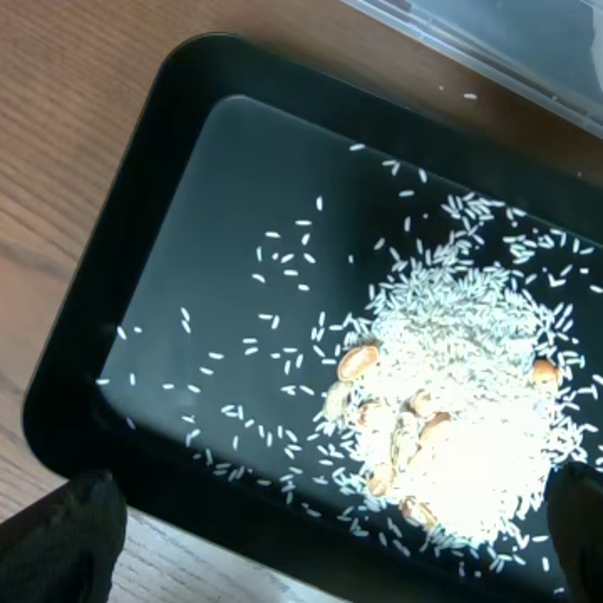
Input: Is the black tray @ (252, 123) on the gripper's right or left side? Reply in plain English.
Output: To reach the black tray, the hand has to go left.
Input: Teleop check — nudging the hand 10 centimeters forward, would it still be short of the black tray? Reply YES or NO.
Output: YES.
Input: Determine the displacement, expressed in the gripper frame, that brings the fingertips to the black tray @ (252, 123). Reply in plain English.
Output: Using the gripper's own axes, the move from the fingertips to the black tray @ (252, 123) is 3.5 centimeters to the left, 3.6 centimeters up and 18.9 centimeters forward.
